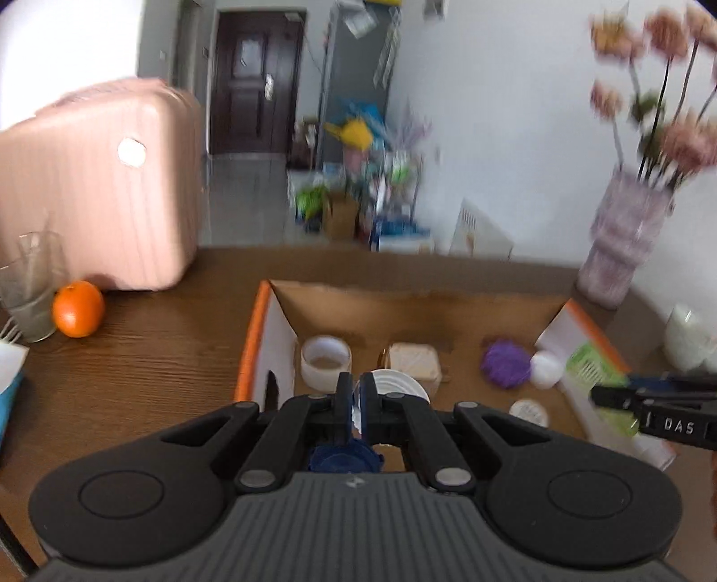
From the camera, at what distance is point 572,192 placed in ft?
2.686

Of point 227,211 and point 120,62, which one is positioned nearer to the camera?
point 120,62

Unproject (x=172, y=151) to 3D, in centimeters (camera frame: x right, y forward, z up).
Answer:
(-17.9, 26.8, 14.4)

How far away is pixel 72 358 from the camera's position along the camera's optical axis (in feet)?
0.810

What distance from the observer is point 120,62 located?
146.1 centimetres

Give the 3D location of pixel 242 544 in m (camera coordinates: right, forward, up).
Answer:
(-0.018, 0.040, -0.039)

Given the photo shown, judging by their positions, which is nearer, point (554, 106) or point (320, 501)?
point (320, 501)

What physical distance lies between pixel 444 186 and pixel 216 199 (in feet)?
6.827

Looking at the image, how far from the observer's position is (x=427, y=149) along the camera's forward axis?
1787 millimetres

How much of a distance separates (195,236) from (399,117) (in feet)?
7.589

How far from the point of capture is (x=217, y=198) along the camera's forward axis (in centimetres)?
277.8

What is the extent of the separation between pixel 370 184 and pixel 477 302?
1.879 metres

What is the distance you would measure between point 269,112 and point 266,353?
4.508m

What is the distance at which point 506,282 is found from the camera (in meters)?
0.491

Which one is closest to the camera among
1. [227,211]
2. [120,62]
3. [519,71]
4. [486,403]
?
[486,403]

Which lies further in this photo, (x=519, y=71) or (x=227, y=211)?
(x=227, y=211)

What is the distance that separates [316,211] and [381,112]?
1108 mm

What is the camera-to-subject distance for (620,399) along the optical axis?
155mm

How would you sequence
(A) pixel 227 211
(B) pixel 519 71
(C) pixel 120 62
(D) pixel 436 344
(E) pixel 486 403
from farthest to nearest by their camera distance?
1. (A) pixel 227 211
2. (C) pixel 120 62
3. (B) pixel 519 71
4. (D) pixel 436 344
5. (E) pixel 486 403

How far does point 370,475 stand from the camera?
6.0 cm

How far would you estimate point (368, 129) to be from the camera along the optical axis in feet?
7.275

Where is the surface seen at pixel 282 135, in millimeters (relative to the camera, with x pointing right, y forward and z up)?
(-1004, 4051, 2189)

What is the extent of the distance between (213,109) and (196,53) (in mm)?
957
